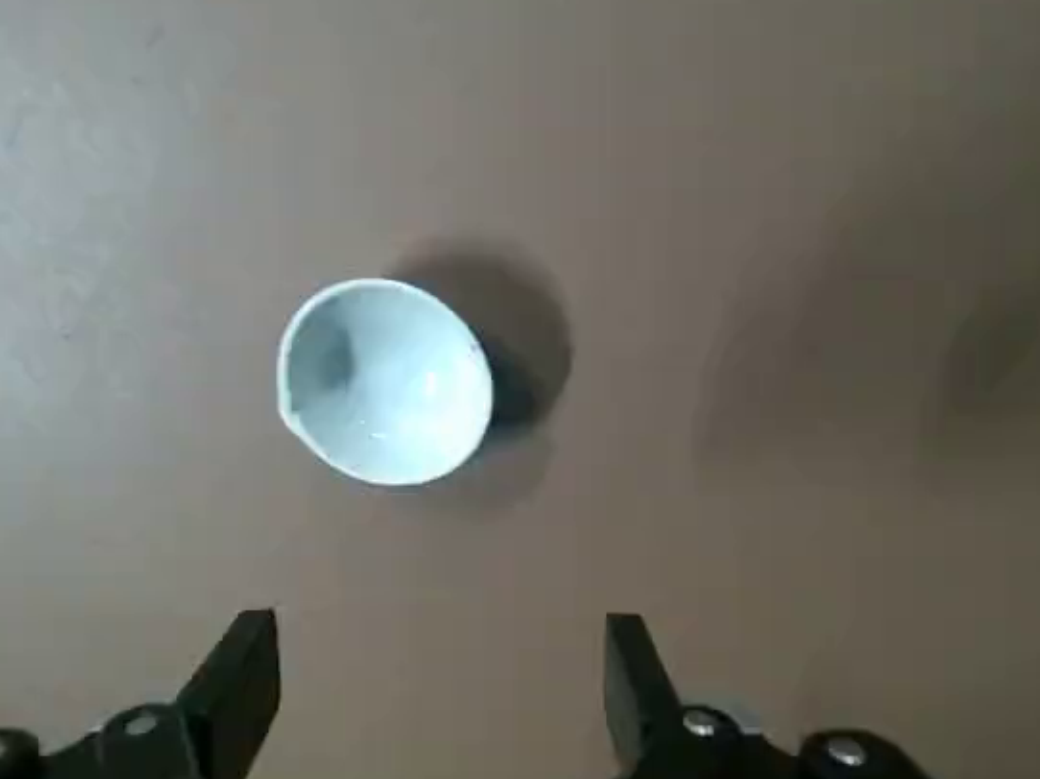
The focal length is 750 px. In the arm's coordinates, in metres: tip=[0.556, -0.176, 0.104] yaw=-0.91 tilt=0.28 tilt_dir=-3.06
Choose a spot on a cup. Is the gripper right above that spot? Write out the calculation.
Cup: pixel (386, 384)
Where the gripper would land: (507, 438)
Gap right in the image ≈ -0.039 m
Gap up in the image ≈ 0.019 m
Image right, in the arm's axes = (cos(yaw), sin(yaw)) = (cos(-0.91), sin(-0.91)) = (0.614, -0.790)
Image up, in the arm's axes = (-sin(yaw), cos(yaw)) = (0.790, 0.614)
Move = gap right × image right + gap up × image up = -0.039 × (0.614, -0.790) + 0.019 × (0.790, 0.614) = (-0.009, 0.042) m
Target = tip + move = (0.556, -0.176) + (-0.009, 0.042) = (0.547, -0.134) m
Distance to move = √((-0.009)² + 0.042²) = 0.043 m
Lined up (within 0.02 m)? 0.043 ≥ 0.02, so no
